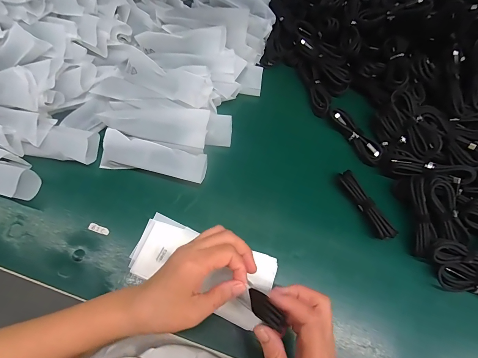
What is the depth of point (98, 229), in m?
0.387
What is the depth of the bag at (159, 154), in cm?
41.3
